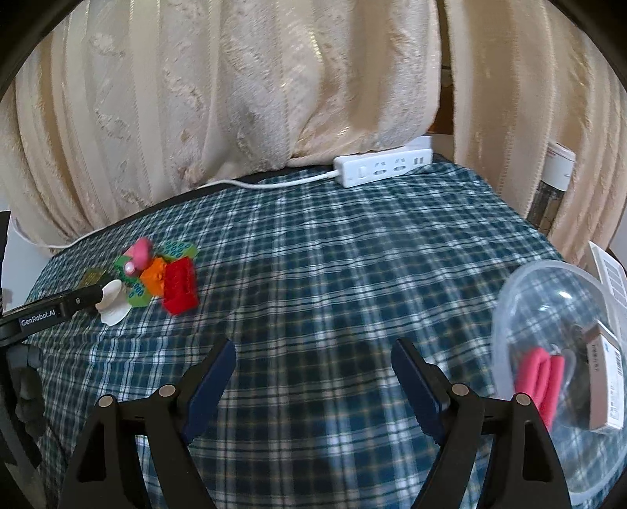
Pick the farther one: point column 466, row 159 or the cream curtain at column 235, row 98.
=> Point column 466, row 159
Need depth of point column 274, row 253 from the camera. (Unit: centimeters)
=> 26.1 cm
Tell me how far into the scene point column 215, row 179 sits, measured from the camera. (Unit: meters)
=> 0.434 m
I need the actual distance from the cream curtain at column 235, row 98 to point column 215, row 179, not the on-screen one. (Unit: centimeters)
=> 19.9 cm
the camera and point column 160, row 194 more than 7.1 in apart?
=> Yes
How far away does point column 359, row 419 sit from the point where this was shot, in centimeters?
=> 13.4 cm
